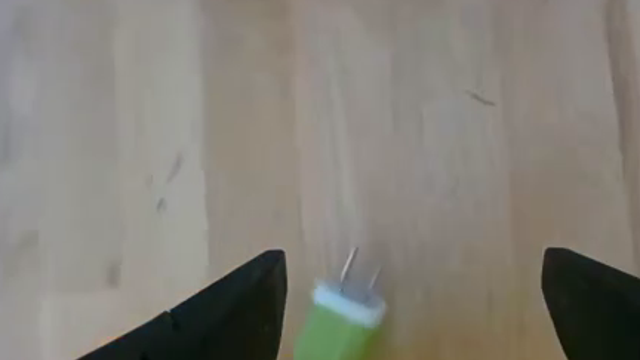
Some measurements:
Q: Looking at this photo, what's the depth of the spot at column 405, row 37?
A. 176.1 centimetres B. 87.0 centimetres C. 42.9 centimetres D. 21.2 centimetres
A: D
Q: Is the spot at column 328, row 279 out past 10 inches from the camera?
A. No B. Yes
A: A
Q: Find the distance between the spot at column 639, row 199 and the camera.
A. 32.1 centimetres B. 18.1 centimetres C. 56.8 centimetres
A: B
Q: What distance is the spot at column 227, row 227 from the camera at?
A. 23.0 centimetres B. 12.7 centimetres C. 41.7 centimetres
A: A
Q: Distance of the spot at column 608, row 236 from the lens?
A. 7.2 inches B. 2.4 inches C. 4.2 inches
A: A
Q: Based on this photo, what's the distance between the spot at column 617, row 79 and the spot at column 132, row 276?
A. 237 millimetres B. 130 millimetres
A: A
